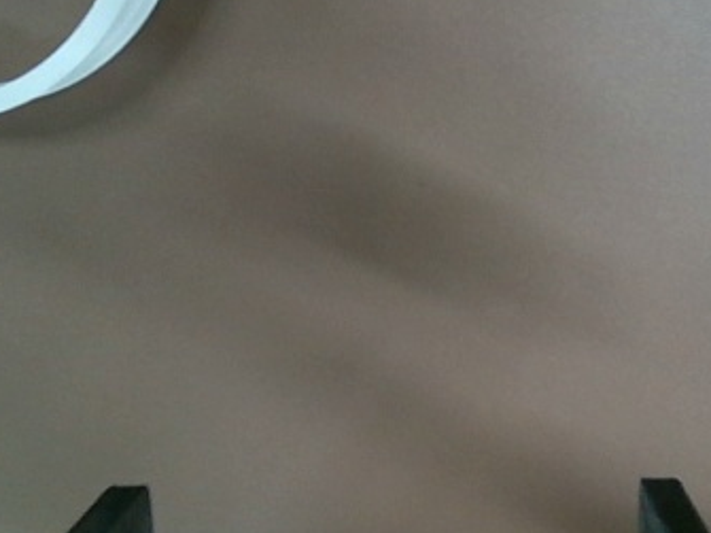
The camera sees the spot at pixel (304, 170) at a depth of 0.26 metres.
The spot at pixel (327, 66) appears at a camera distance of 0.25 metres.
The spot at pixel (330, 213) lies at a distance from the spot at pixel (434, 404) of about 0.08 metres.
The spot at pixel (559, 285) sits 0.26 metres from the camera.
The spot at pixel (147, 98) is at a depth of 0.26 metres.
